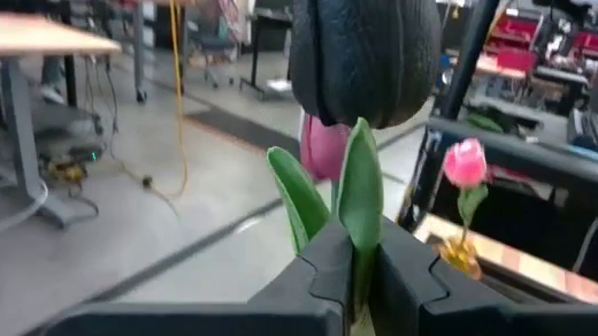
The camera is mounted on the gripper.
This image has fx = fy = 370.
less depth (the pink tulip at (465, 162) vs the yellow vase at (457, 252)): the pink tulip
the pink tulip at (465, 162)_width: 3.4 cm
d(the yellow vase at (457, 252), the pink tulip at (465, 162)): 23.0 cm
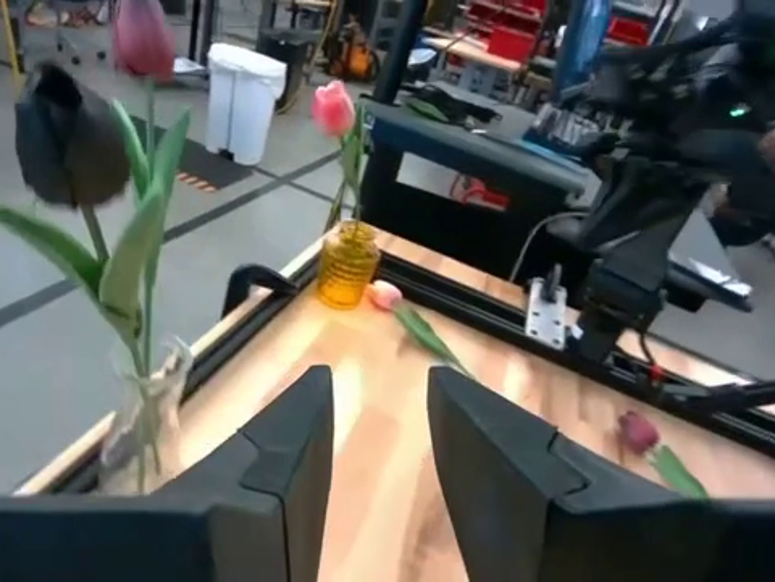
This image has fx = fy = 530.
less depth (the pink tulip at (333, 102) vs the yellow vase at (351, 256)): the pink tulip
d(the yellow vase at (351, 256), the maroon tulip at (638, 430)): 37.4 cm
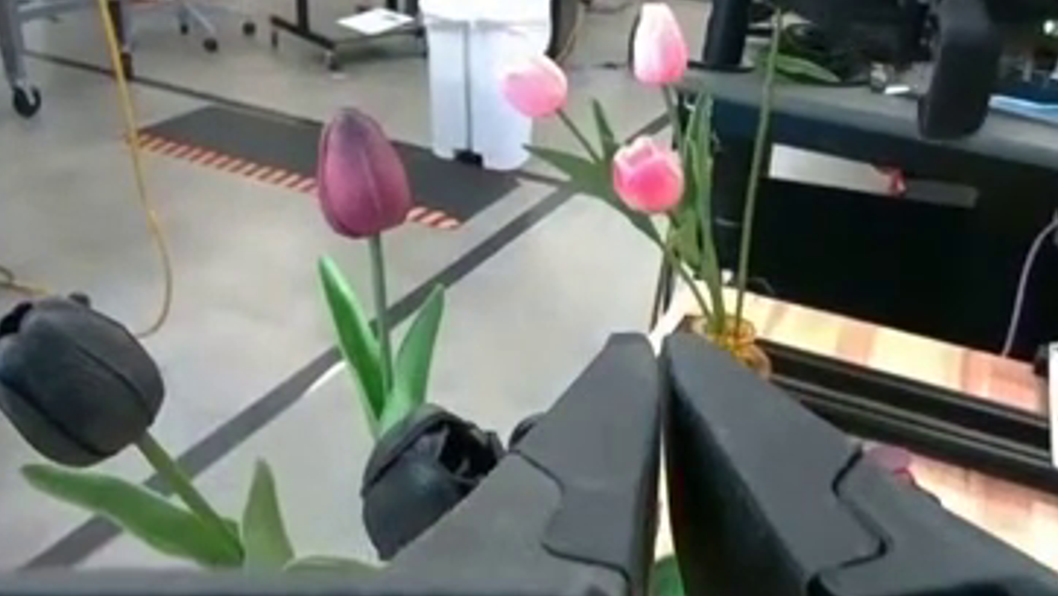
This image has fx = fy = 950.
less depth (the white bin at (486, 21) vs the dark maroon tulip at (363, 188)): the dark maroon tulip
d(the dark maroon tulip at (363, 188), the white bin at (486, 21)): 298.9 cm
